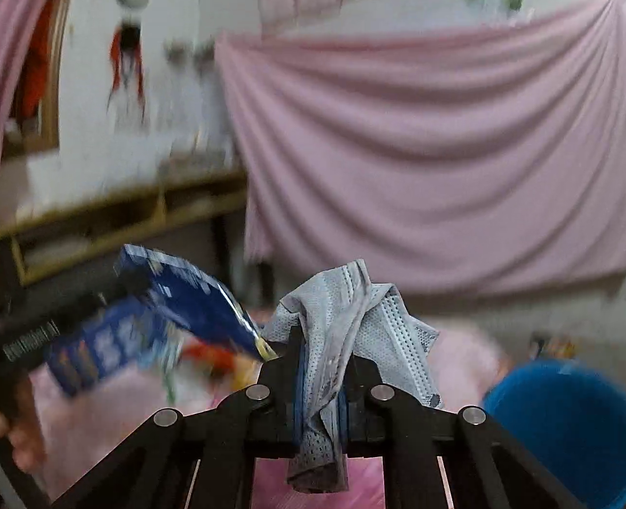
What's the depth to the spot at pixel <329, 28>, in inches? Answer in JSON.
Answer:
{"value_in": 39}
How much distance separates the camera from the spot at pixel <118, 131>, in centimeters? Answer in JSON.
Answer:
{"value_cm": 99}
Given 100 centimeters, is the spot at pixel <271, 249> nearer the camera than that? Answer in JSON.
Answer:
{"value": false}
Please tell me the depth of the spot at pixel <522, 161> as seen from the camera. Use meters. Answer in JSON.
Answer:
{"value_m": 0.80}
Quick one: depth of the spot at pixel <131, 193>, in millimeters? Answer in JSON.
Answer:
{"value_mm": 768}
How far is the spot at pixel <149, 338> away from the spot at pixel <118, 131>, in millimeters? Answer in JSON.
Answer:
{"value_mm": 1061}
